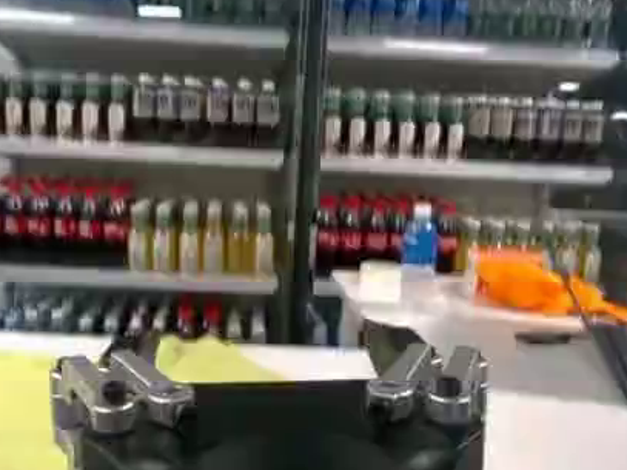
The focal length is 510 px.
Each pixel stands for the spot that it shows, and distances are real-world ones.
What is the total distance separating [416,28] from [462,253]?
0.672m

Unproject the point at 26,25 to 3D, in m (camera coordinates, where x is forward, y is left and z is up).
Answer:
(1.334, 0.804, 0.589)

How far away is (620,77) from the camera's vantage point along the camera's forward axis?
160.9 centimetres

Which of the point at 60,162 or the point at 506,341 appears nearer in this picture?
the point at 506,341

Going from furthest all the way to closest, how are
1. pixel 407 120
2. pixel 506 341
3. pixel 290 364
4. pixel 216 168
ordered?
pixel 216 168 > pixel 407 120 > pixel 506 341 > pixel 290 364

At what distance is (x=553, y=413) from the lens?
625 millimetres

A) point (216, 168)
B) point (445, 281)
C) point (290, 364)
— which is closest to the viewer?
point (290, 364)

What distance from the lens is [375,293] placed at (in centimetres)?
114.8

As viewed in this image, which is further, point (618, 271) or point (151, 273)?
point (618, 271)

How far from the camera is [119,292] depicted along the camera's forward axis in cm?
161.4

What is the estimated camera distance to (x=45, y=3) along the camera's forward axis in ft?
4.439

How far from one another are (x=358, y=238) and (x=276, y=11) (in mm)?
690

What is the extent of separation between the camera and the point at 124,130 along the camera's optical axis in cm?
138.3

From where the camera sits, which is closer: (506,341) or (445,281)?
(506,341)

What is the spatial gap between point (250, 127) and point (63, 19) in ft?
1.977

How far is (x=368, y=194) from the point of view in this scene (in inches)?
63.85

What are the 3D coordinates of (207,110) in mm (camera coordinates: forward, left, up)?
(1421, 304, 354)

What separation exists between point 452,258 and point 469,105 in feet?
1.471

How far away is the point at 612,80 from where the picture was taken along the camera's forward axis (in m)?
1.638

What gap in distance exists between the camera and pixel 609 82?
64.94 inches

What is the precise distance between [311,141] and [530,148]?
712 mm

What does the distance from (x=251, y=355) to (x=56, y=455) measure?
315 mm

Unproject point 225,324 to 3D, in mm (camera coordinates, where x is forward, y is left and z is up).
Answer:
(1484, 262, -262)
